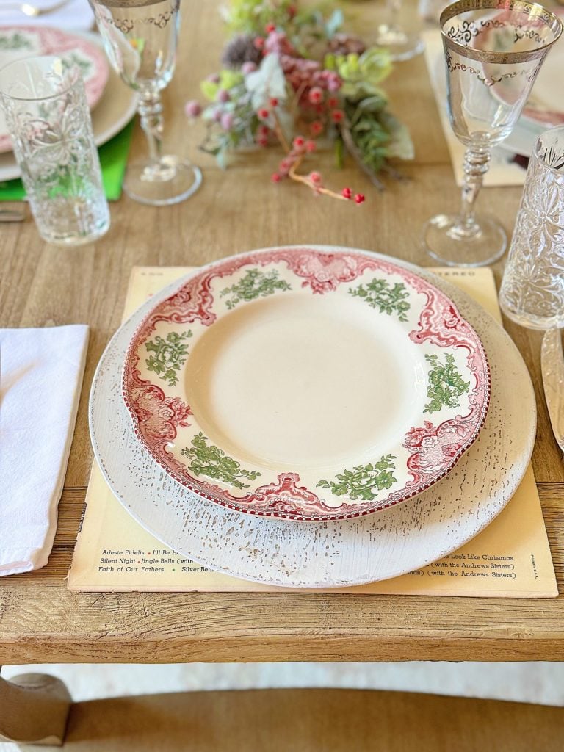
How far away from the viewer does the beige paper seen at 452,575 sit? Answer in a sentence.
The distance between the lens and the beige paper seen at 452,575 is 77.5 centimeters.
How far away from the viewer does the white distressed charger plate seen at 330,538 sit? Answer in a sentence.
The distance between the lens and the white distressed charger plate seen at 330,538 is 78.1 centimeters.
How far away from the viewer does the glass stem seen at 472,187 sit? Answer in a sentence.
The distance between the lens and the glass stem seen at 472,187 is 98.3 centimeters.
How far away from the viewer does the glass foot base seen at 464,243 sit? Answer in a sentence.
The distance between the lens and the glass foot base seen at 464,243 is 101.1 centimeters.
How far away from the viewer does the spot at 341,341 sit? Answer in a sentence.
The distance between the lens and the spot at 341,341 is 89.8 centimeters.
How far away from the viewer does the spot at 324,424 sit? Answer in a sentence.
The distance between the lens and the spot at 324,424 is 83.8 centimeters.
